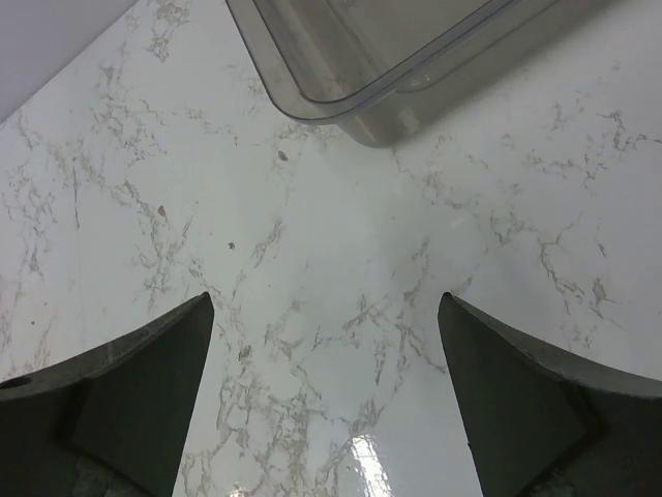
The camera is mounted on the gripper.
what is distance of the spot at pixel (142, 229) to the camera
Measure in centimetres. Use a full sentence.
From where the picture was taken, the spot at pixel (142, 229) is about 36.7 cm away.
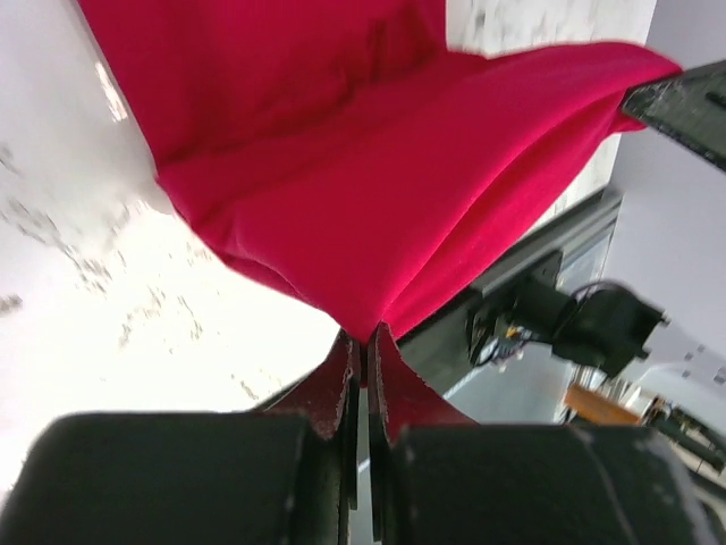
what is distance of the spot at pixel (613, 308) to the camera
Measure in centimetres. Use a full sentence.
From where the picture was taken, the spot at pixel (613, 308) is about 45.9 cm away.
